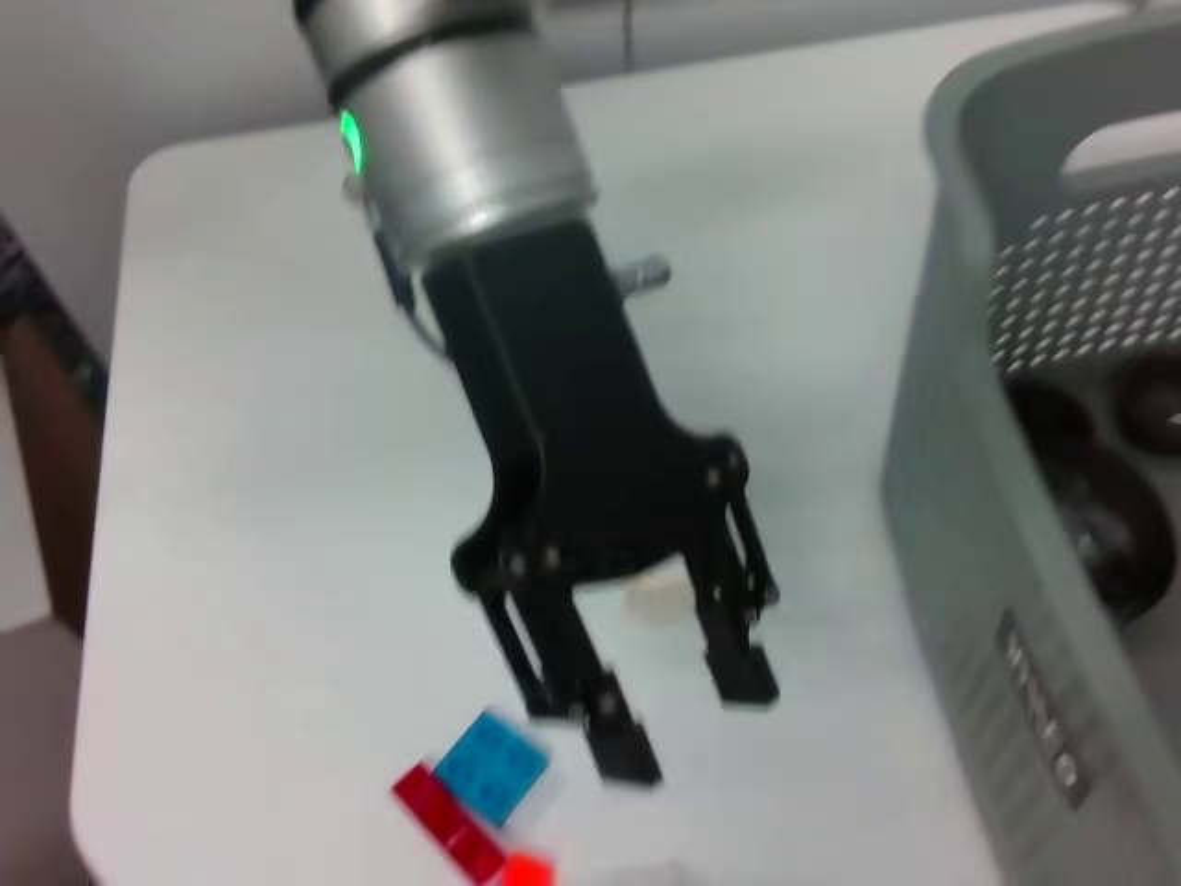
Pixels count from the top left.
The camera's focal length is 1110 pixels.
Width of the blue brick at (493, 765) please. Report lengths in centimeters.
3.2 centimeters

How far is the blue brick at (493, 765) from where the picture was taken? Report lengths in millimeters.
412 millimeters

